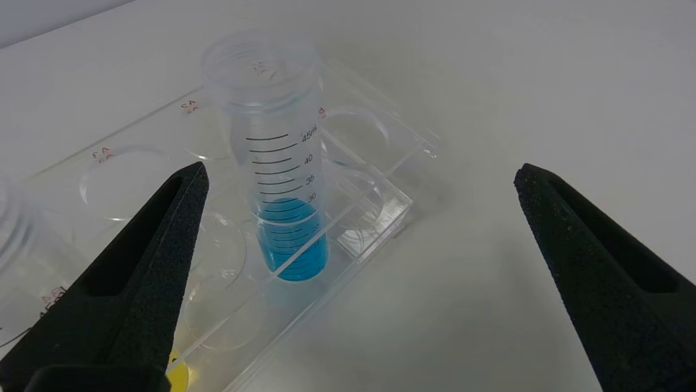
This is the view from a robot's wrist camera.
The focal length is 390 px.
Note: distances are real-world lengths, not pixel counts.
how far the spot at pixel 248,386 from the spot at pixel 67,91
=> 20.8 centimetres
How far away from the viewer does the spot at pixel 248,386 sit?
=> 17.1 centimetres
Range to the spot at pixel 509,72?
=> 32.4 centimetres
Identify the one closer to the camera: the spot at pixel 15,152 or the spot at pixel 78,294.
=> the spot at pixel 78,294
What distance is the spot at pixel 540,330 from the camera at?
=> 20.9 centimetres
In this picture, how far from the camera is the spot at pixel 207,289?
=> 18.7 centimetres
